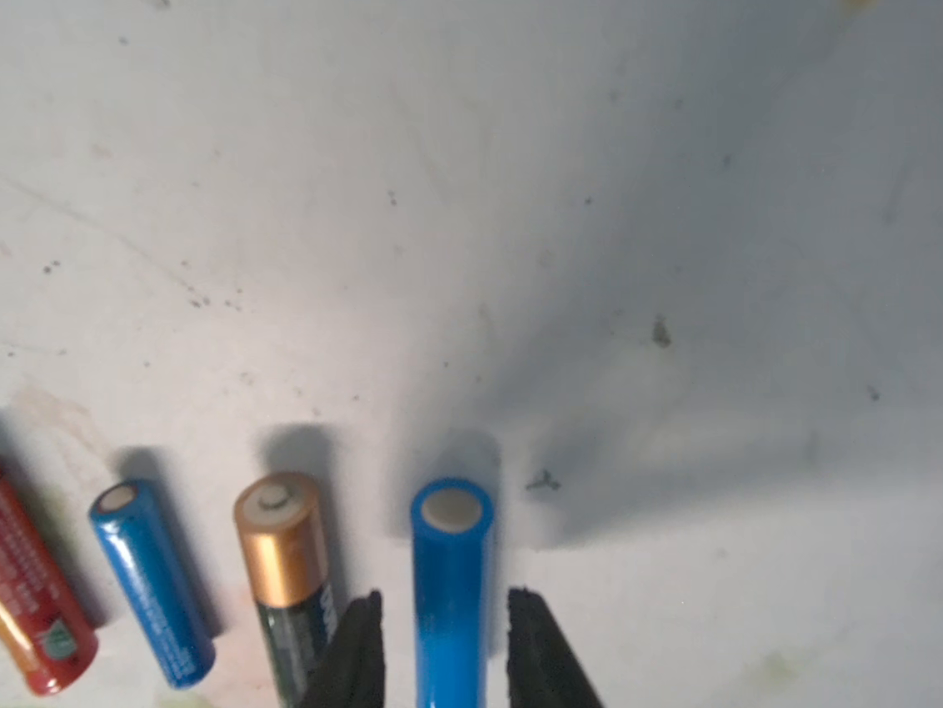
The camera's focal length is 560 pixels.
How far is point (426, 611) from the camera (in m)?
0.098
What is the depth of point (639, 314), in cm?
8.4
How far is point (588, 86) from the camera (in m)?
0.073
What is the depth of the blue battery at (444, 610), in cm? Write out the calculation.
True span: about 1.3 cm
Edge pixels: (415, 610), (487, 610)
Span in the image = 487 - 415 = 72 px
Depth = focal length * true span / span in the image = 560 * 1.3 / 72 = 10.1 cm
